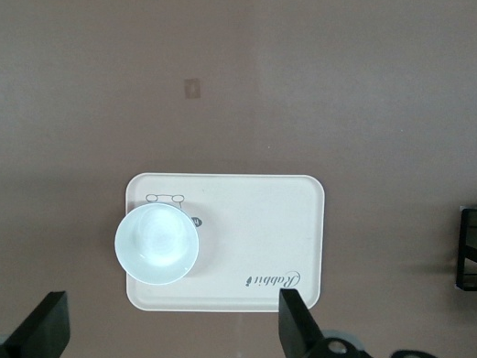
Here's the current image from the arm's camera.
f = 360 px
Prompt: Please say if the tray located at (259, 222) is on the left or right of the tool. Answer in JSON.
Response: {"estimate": "right"}

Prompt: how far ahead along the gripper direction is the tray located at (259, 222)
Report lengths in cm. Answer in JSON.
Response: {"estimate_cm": 38.9}

